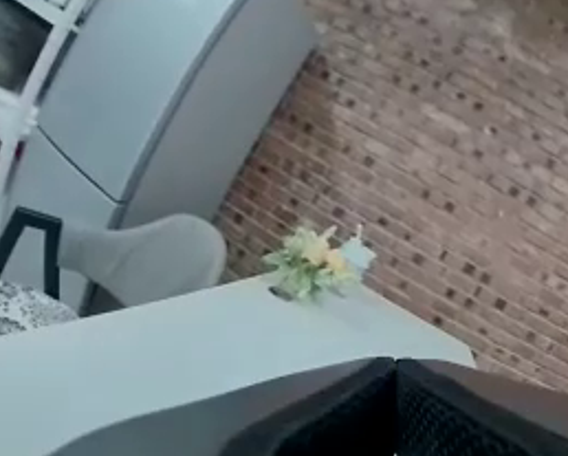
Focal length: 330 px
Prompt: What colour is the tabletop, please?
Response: White

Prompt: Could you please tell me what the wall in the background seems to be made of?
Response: It seems to be made of brick.

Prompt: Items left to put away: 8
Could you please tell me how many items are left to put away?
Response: There are 8 items left to put away.

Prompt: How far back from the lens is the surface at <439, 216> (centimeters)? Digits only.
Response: 116.3

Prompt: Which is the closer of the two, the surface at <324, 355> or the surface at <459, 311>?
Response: surface at <324, 355>

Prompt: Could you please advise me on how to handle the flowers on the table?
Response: Please grip them gently and low down, so that the petals and leaves are not crushed.

